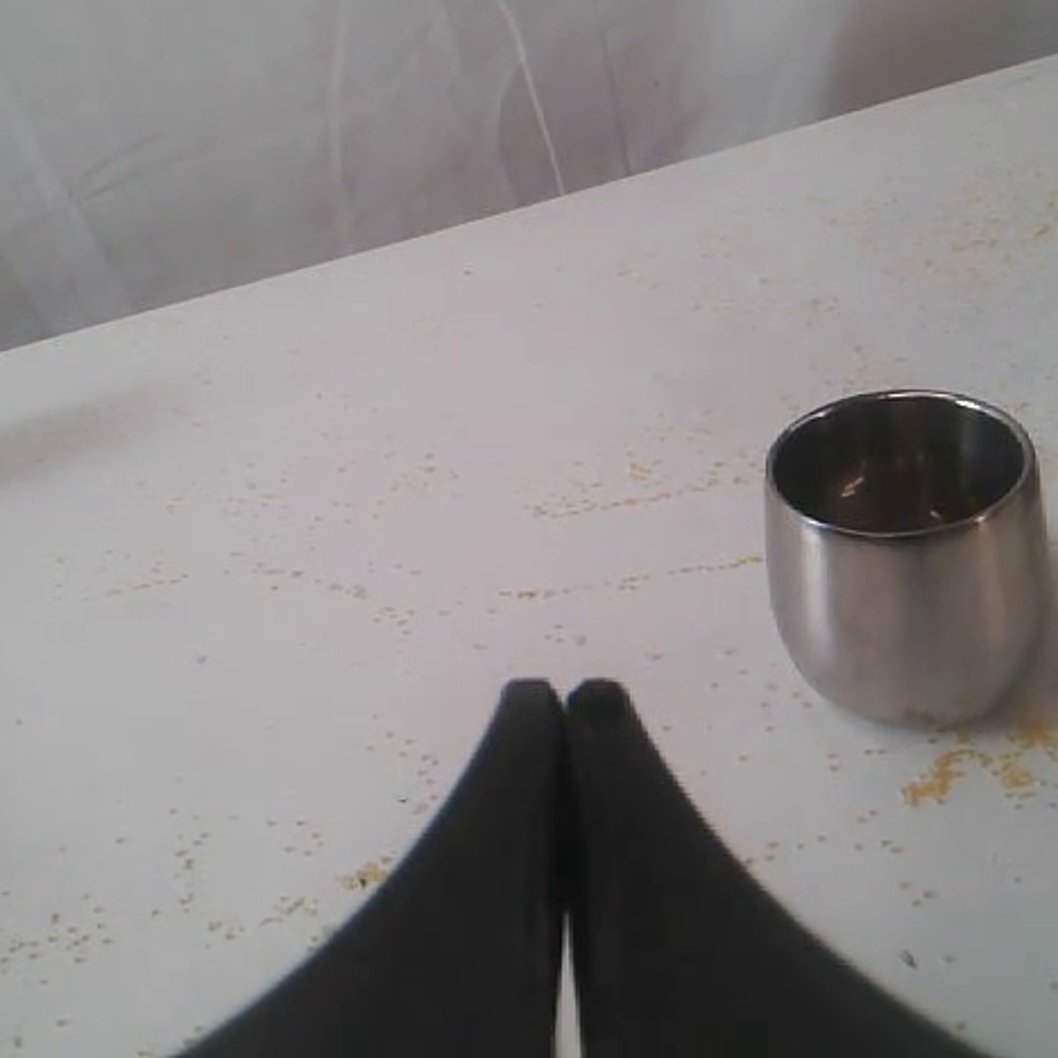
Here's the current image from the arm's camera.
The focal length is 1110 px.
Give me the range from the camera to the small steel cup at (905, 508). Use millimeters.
Approximately 325 mm.
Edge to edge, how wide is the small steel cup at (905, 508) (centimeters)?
Roughly 7.0 cm.
